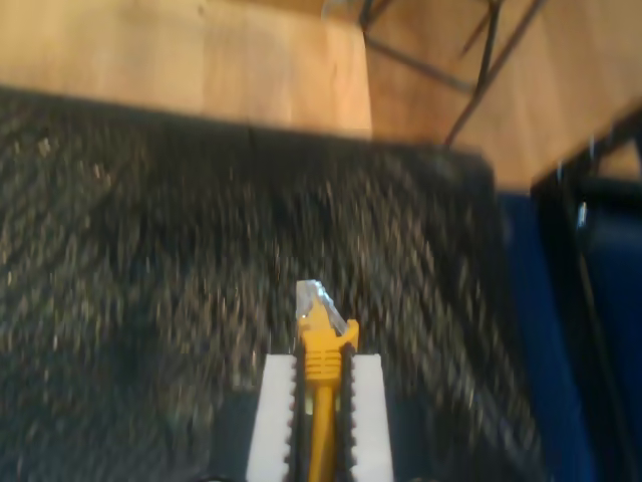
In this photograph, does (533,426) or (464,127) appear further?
(464,127)

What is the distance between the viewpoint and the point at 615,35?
1.958 m

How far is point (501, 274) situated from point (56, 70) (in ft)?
1.365

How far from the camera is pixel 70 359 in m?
0.381

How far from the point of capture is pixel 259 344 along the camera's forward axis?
42.2 centimetres

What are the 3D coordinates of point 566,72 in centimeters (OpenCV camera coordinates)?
(70.0, -48.9, 181.3)

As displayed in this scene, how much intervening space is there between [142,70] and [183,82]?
1.44 inches

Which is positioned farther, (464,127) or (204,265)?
(464,127)

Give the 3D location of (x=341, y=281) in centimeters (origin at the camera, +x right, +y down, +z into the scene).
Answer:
(1.0, 3.2, 46.0)

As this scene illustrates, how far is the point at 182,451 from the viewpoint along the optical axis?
38.3 centimetres

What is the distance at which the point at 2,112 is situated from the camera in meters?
0.422

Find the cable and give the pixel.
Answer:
(321, 387)

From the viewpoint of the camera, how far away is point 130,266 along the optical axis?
0.412 metres

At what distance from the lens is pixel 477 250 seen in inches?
20.16

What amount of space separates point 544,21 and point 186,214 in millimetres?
1723

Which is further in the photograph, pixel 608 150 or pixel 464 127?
pixel 464 127

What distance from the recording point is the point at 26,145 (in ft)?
1.375

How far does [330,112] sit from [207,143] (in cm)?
16.8
